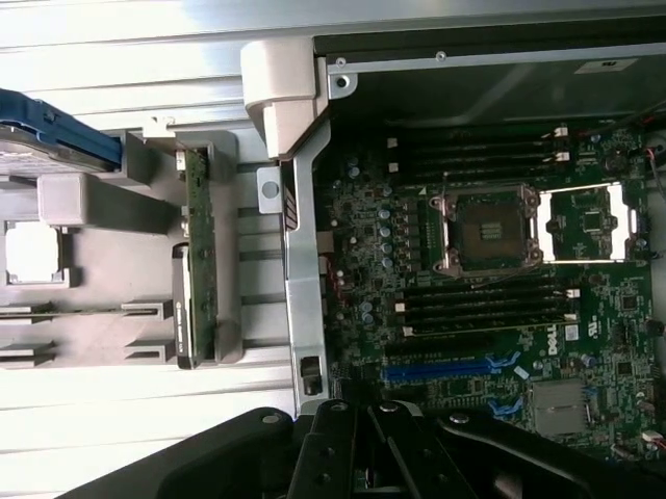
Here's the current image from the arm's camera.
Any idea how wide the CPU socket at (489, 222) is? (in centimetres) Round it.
Approx. 8 cm
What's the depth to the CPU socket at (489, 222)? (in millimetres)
Approx. 352 mm
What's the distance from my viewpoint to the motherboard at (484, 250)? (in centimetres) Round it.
Approx. 35 cm
